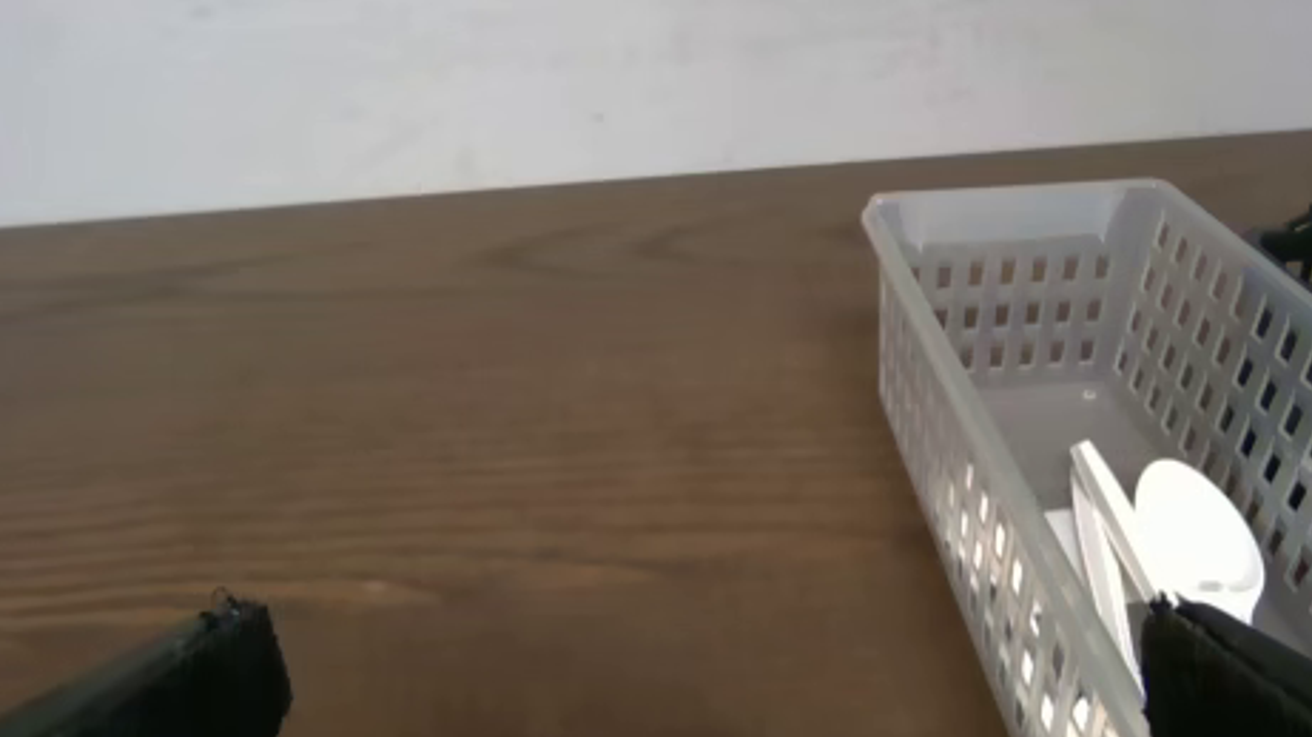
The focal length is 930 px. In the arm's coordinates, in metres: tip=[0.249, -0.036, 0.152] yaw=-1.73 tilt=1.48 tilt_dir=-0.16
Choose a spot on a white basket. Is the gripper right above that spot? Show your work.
White basket: at (1088, 320)
Going straight down, the gripper lands: below the image
Gap right in the image: about 0.164 m
Gap up in the image: about 0.278 m
Image right, in the arm's axes = (cos(yaw), sin(yaw)) = (cos(-1.73), sin(-1.73)) = (-0.159, -0.987)
Image up, in the arm's axes = (-sin(yaw), cos(yaw)) = (0.987, -0.159)
Move = gap right * image right + gap up * image up = 0.164 * (-0.159, -0.987) + 0.278 * (0.987, -0.159) = (0.248, -0.206) m
Target = tip + move = (0.249, -0.036) + (0.248, -0.206) = (0.497, -0.242) m
Length of the move = sqrt(0.248^2 + (-0.206)^2) = 0.322 m
Lined up (within 0.02 m)? 0.322 >= 0.02, so no
